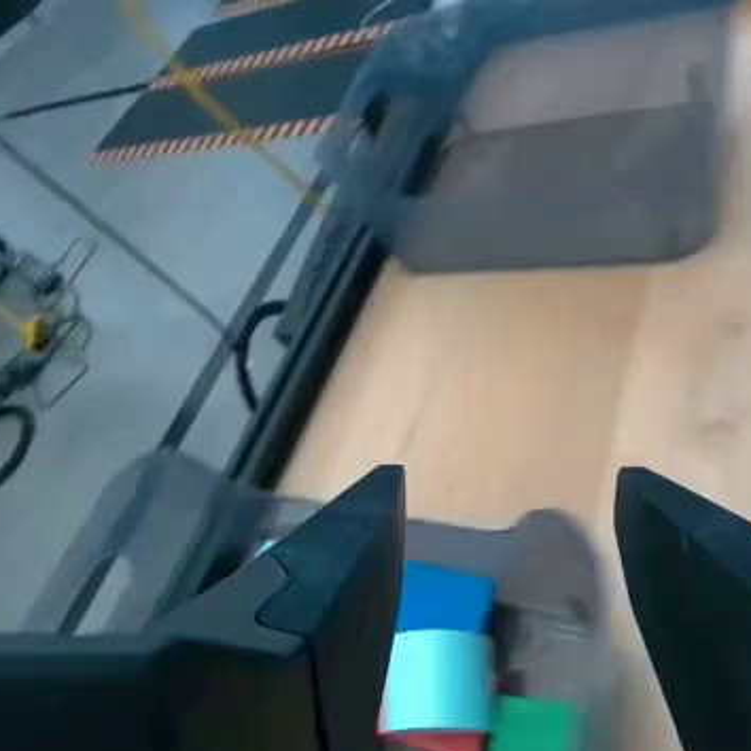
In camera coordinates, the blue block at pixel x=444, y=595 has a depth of 24.5 centimeters.
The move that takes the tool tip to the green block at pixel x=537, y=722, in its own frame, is 1.8 centimeters to the right, 11.3 centimeters down and 6.7 centimeters forward.
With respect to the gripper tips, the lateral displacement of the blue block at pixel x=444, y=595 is 1.1 centimeters to the left.
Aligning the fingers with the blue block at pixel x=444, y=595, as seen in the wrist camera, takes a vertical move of 9.7 centimeters down.
